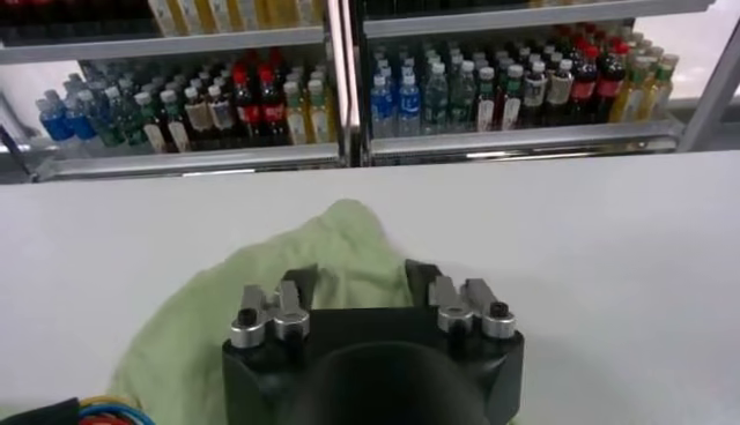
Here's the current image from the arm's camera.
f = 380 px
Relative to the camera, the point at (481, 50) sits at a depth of 38.9 in.
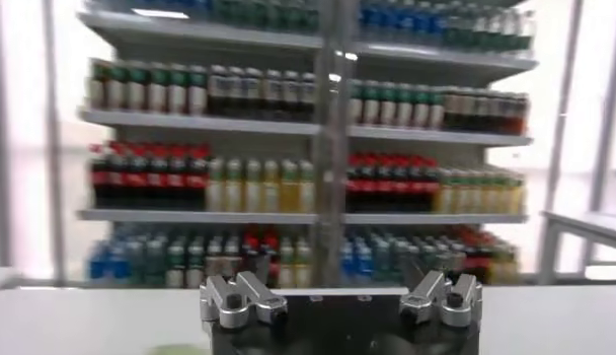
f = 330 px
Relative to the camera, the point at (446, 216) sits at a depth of 55.2 in.
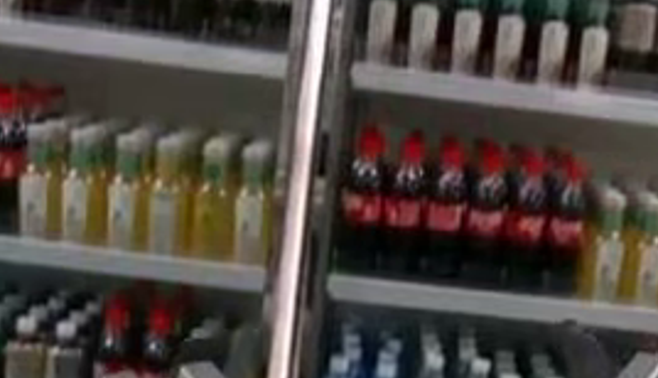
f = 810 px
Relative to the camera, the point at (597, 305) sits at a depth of 51.4 in.
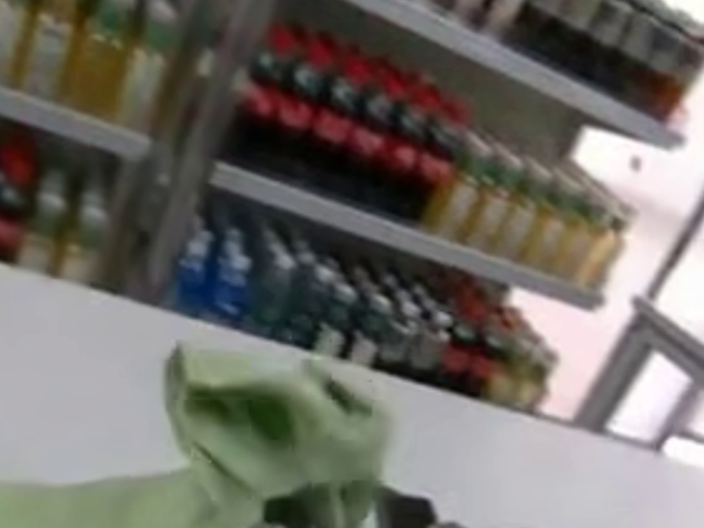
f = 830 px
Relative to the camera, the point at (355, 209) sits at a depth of 57.7 in.
